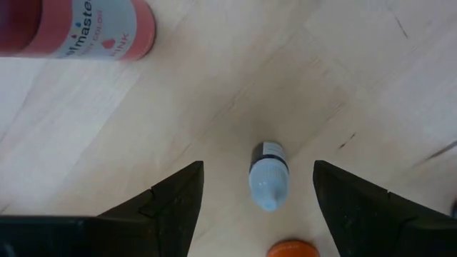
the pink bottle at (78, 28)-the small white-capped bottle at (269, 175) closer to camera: The pink bottle
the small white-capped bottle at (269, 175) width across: 18 millimetres
